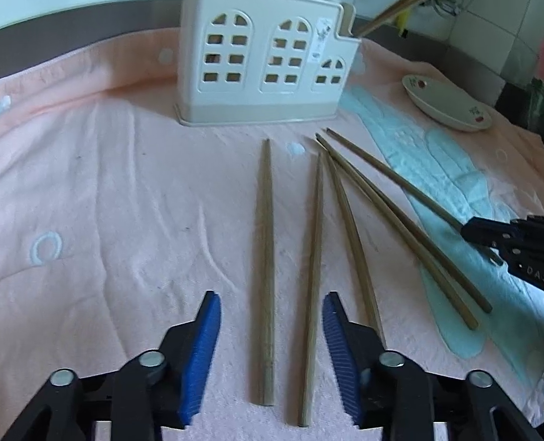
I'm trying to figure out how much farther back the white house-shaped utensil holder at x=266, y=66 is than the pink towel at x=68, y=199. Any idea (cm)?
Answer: 7.4 centimetres
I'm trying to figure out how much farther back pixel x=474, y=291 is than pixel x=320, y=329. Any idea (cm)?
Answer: 3.5 centimetres
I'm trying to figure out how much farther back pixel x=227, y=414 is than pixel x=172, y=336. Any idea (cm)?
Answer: 4.4 centimetres
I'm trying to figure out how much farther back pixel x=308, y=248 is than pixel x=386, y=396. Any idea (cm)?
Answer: 15.0 centimetres
